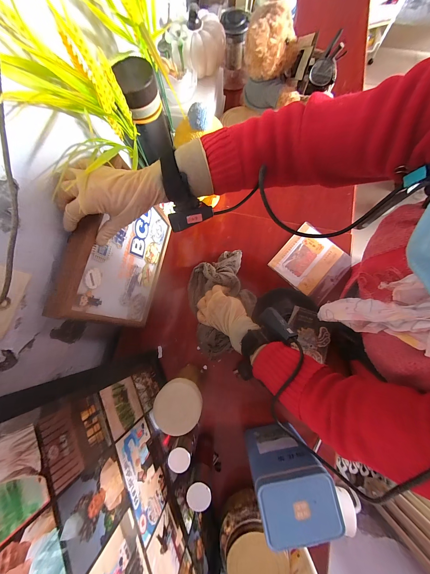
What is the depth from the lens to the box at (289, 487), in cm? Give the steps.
Opposite edges: (276, 424), (303, 547)
True size parallel to the image plane: about 20.8 cm
Size in pixels = sqrt((303 - 276)^2 + (547 - 424)^2) = 126 px
Focal length: about 210 px
Distance from the camera = focal length * true size / size in pixels = 210 * 20.8 / 126 = 34.7 cm
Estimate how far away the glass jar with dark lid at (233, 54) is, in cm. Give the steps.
Opposite edges: (236, 8), (228, 89)
True size parallel to the image plane: about 23.2 cm
Size in pixels = sqrt((236 - 228)^2 + (89 - 8)^2) = 81 px
Distance from the camera = focal length * true size / size in pixels = 210 * 23.2 / 81 = 60.1 cm
